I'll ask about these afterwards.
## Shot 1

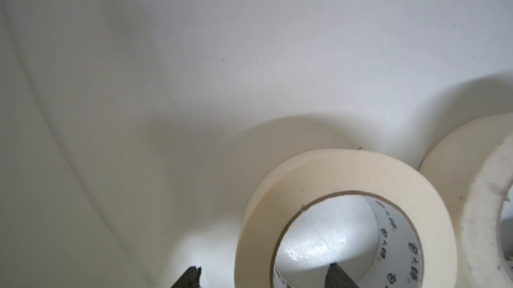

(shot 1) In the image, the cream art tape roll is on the right.
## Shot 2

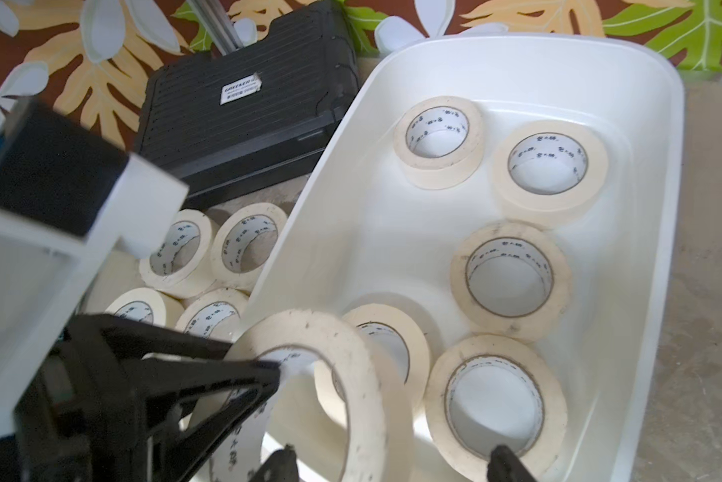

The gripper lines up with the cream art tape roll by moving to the right.
